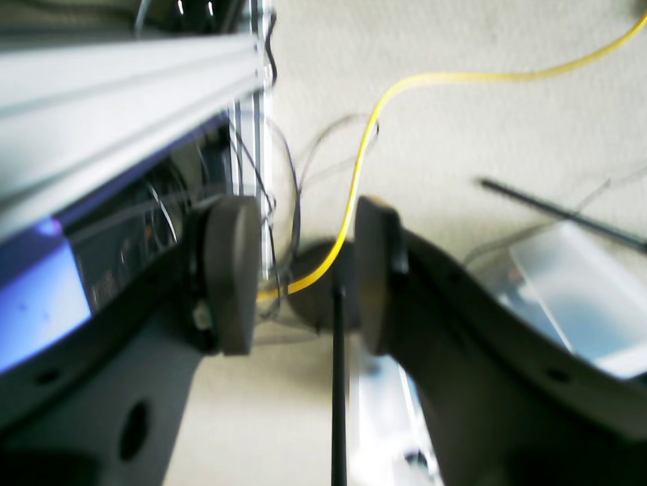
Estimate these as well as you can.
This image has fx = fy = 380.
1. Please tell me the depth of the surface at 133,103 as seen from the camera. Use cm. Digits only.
21.7
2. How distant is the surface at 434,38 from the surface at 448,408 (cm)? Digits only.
62.1
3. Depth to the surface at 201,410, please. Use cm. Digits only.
98.3
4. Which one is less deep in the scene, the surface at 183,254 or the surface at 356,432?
surface at 183,254
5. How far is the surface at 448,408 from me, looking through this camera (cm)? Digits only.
7.7
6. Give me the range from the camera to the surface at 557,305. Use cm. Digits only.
59.9
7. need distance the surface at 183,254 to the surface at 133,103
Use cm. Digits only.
17.7
